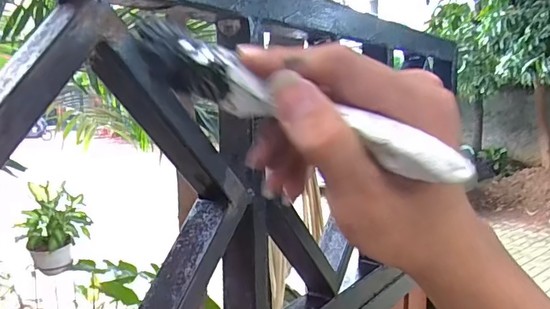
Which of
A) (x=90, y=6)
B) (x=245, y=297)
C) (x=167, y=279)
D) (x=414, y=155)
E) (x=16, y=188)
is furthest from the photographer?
(x=16, y=188)

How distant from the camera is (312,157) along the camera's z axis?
176 mm

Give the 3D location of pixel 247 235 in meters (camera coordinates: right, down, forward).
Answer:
(-0.024, 0.070, 0.380)

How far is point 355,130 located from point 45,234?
260.0 centimetres

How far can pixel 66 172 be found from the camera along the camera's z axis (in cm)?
246.2

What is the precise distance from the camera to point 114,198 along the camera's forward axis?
257.6 cm

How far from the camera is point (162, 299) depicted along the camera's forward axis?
1.073 feet

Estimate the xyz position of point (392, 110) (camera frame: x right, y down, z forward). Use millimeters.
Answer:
(47, -18, 178)

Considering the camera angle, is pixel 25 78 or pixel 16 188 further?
pixel 16 188

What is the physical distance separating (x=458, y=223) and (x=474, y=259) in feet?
0.07

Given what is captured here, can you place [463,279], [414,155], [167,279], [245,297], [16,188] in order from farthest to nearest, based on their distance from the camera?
[16,188] > [245,297] > [167,279] > [463,279] > [414,155]

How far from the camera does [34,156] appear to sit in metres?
2.38

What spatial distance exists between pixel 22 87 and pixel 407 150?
0.619ft

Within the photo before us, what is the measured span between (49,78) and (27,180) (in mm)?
2513

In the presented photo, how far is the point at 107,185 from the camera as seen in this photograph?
2560 millimetres

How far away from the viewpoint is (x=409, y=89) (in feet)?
0.58

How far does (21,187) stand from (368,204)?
2587 mm

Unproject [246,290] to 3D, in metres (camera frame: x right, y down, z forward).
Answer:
(-0.025, 0.119, 0.388)

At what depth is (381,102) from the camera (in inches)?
7.05

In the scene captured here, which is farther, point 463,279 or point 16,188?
point 16,188

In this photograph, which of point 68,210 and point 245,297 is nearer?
point 245,297

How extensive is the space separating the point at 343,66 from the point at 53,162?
2.58m

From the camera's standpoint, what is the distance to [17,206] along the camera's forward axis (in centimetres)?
235.1
